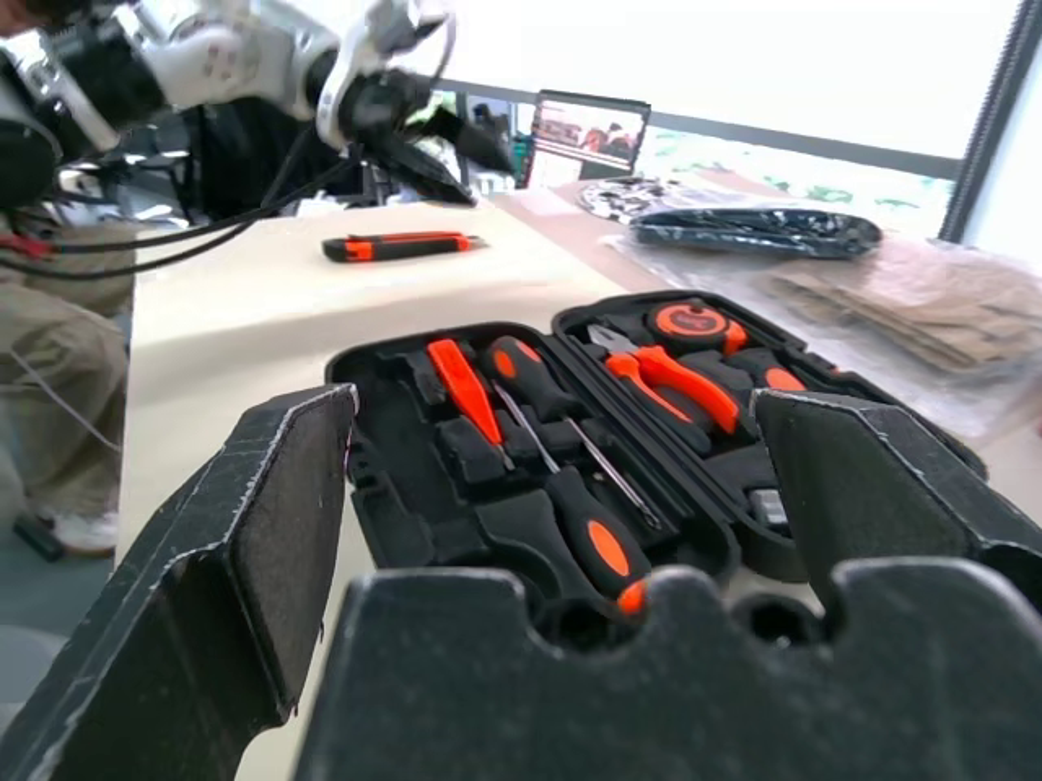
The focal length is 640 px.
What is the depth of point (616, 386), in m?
0.364
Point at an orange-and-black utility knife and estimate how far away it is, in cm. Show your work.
Pixel: (399, 246)
Endpoints: (323, 250), (484, 243)
Apparent size = √((484 − 323)² + (250 − 243)²) = 161 px
Physical size ≈ 16.0 cm
Depth = focal length × physical size / apparent size = 640 × 16.0 / 161 = 63.6 cm
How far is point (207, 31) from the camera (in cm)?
34.2
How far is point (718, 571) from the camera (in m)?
0.255
